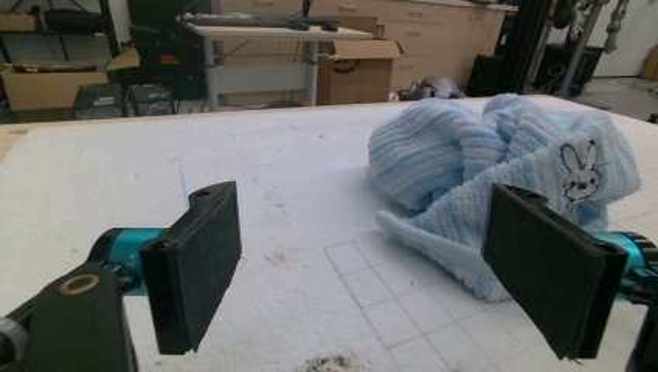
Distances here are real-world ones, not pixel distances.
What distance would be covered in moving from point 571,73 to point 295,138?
12.309 ft

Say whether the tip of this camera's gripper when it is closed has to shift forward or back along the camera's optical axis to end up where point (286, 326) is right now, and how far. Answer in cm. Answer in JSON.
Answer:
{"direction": "forward", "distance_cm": 4.1}

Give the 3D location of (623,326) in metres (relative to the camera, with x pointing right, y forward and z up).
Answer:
(0.146, 0.166, -0.070)

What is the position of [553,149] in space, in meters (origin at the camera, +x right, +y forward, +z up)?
(0.113, 0.169, 0.018)

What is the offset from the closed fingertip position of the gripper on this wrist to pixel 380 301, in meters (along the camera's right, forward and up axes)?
(0.017, 0.058, -0.051)

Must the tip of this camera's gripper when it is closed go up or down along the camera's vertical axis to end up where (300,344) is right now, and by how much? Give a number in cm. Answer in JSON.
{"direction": "down", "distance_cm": 6.2}

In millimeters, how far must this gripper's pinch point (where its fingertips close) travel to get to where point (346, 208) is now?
132

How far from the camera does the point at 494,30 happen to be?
9.853 feet

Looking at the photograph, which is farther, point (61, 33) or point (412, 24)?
point (412, 24)

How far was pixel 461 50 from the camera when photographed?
2977mm

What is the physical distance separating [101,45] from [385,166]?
285.6cm

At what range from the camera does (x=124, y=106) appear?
1.362 m

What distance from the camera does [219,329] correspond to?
15.1cm

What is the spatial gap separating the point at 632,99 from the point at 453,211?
4444 millimetres

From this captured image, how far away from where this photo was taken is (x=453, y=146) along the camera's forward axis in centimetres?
20.9

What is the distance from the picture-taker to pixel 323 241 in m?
0.211

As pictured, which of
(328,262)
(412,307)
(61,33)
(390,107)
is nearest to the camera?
(412,307)

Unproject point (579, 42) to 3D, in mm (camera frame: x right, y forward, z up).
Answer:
(2240, 2988, 1286)

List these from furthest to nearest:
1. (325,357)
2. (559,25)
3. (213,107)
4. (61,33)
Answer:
(559,25) > (61,33) > (213,107) > (325,357)

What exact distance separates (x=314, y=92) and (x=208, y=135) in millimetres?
1789

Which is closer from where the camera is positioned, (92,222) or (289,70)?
(92,222)

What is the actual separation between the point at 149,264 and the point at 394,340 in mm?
122

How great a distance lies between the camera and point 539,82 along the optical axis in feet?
11.116

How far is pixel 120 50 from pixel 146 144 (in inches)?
98.48

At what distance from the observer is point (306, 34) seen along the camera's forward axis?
58.71 inches

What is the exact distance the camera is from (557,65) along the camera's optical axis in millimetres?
3225

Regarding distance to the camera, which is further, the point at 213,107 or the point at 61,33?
the point at 61,33
